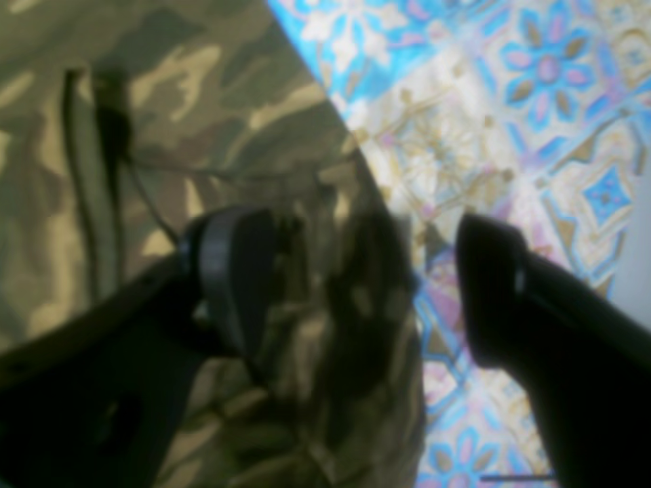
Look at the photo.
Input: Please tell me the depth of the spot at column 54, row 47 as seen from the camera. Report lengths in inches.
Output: 6.6 in.
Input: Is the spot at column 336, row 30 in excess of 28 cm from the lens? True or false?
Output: False.
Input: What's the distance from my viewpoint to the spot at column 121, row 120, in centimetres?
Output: 17.4 cm.
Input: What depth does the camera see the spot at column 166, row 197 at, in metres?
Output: 0.181 m.
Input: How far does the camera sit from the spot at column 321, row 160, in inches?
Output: 7.4 in.
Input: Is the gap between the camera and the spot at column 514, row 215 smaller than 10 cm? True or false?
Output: False.
